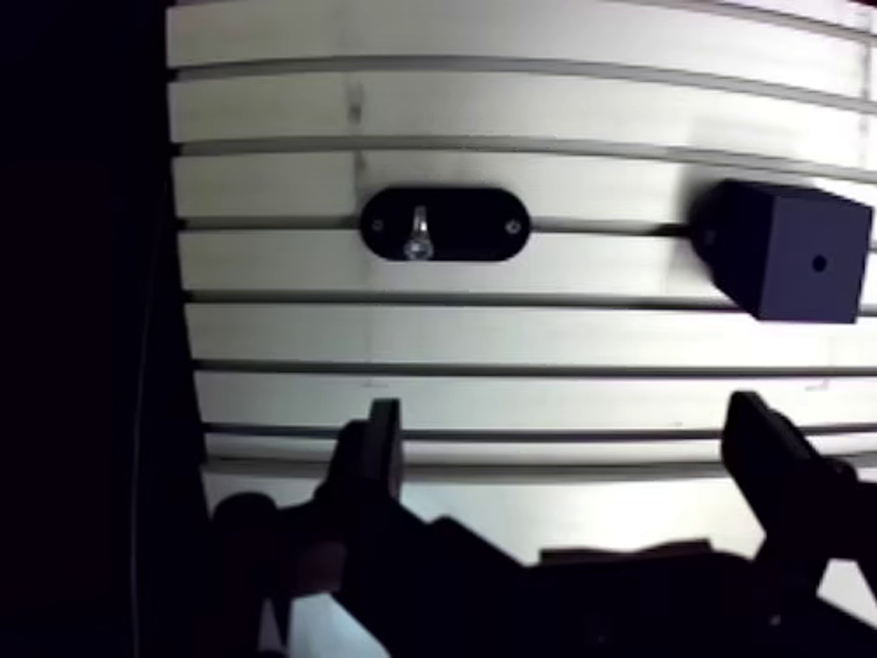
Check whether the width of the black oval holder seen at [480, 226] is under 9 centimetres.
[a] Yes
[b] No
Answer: [a]
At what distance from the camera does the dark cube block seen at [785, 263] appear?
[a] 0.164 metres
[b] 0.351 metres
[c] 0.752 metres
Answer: [b]
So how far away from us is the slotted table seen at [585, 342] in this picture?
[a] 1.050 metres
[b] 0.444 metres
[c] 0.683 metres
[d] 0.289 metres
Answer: [b]
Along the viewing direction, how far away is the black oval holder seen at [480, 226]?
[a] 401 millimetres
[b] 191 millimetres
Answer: [a]
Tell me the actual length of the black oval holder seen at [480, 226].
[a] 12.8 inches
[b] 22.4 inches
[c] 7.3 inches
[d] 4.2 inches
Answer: [d]
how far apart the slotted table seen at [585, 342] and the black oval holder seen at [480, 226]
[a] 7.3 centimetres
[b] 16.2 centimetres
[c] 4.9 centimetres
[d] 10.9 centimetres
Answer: [d]
